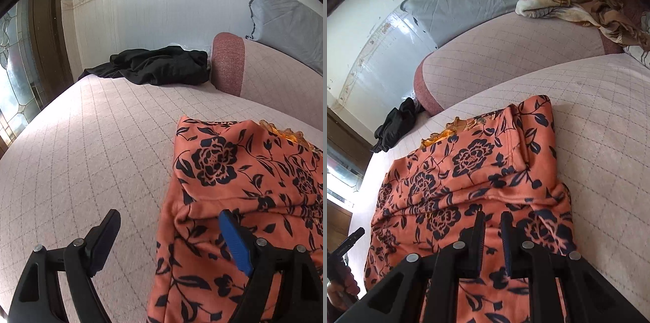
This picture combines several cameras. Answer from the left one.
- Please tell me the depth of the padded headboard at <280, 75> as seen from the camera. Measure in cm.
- That's 32.1 cm.
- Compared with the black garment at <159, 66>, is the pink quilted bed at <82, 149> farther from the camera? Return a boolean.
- False
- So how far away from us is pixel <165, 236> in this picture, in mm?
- It's about 134 mm away.
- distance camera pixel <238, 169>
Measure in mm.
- Approximately 183 mm.
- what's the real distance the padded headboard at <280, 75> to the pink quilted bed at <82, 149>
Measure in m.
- Roughly 0.589 m.
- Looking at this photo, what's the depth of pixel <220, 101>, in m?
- It's roughly 0.357 m from the lens.
